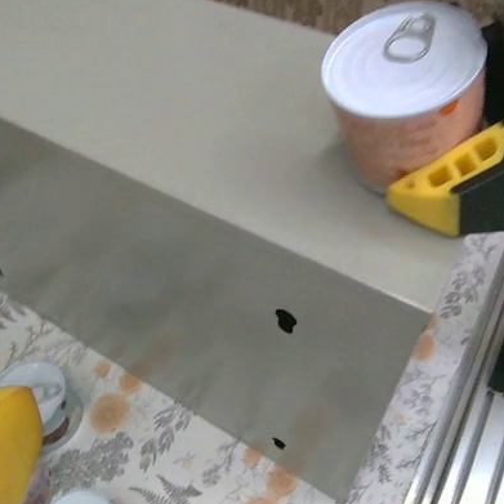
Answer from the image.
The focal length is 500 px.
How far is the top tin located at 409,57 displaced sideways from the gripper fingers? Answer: right by 56 mm
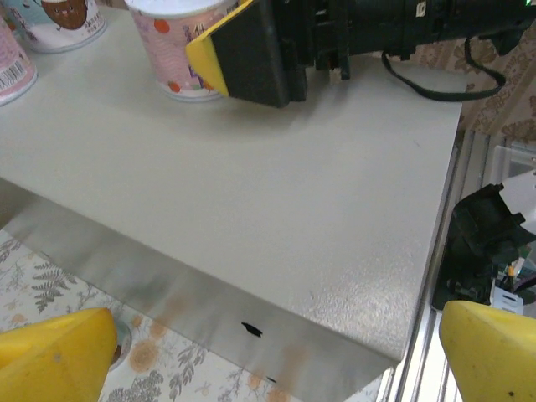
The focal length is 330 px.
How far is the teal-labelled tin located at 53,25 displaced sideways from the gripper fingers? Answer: left by 187 mm
